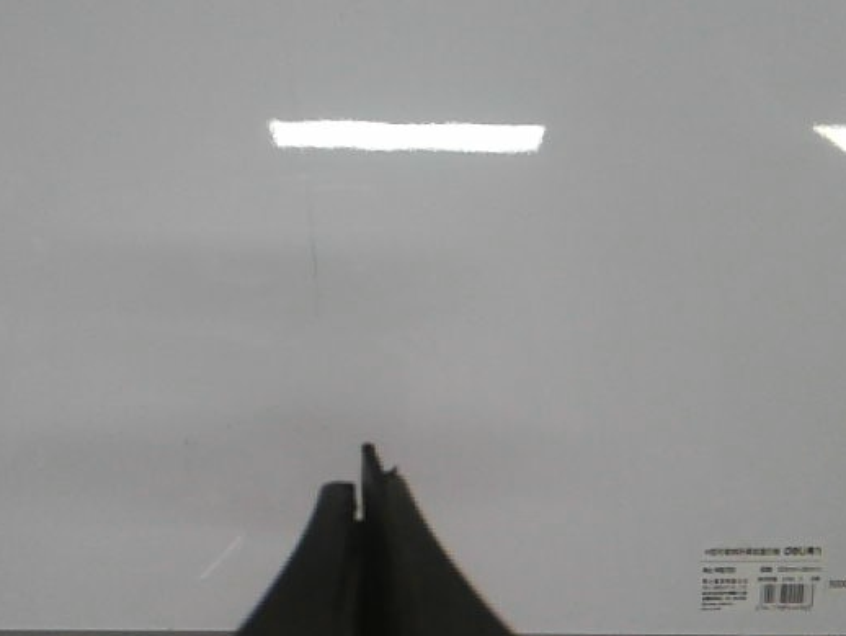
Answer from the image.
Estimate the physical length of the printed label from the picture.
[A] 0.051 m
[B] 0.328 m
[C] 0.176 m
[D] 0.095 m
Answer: [A] 0.051 m
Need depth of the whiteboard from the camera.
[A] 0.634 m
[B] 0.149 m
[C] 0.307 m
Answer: [C] 0.307 m
